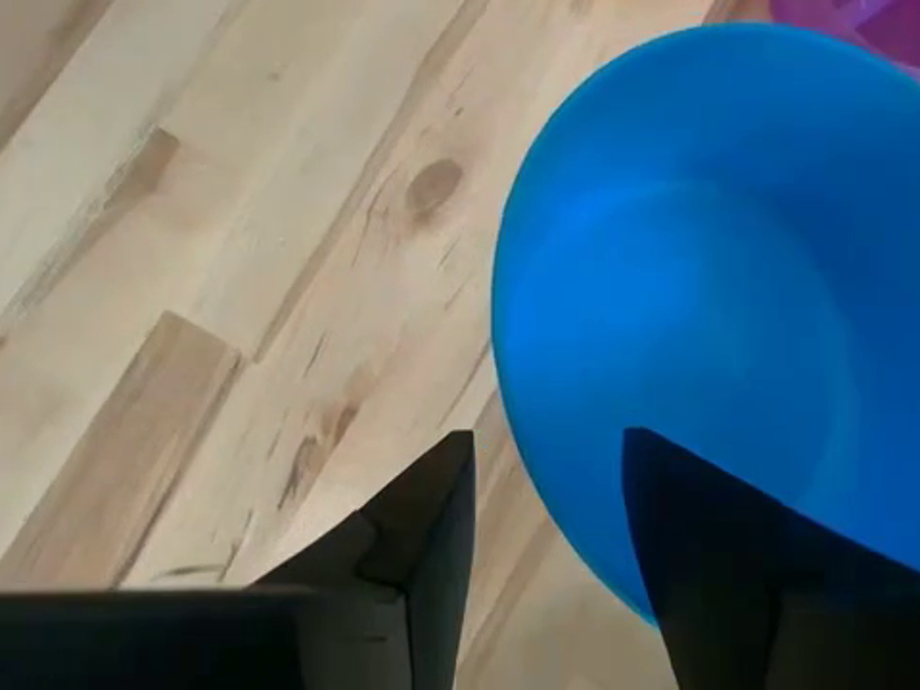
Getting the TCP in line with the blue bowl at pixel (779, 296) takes 6.0 cm to the right and 1.3 cm up.
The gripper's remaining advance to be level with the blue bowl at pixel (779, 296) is 5.7 cm.
